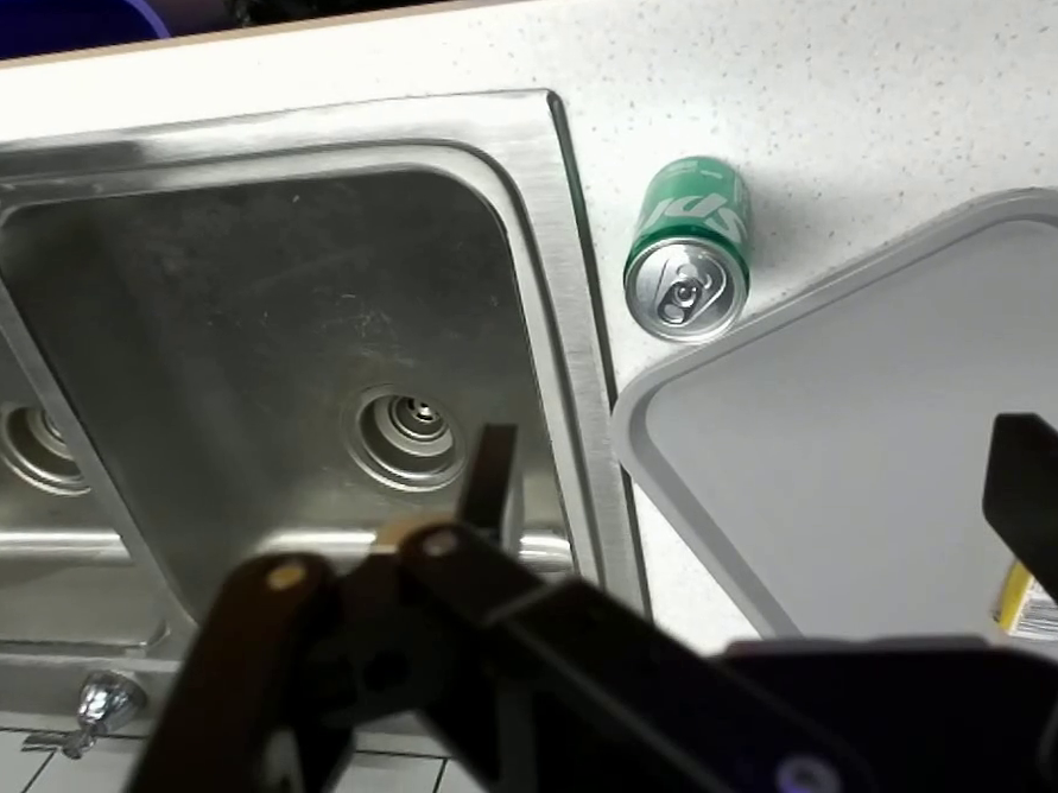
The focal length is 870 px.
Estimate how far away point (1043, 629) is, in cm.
55.4
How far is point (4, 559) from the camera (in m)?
0.90
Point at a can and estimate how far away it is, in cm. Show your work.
Pixel: (686, 260)
Endpoints: (631, 249), (746, 249)
Size in pixels = 746 − 631 = 115 px
Actual size ≈ 5.0 cm
Distance = focal length × actual size / size in pixels = 870 × 5.0 / 115 = 37.8 cm
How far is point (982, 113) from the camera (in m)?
0.42
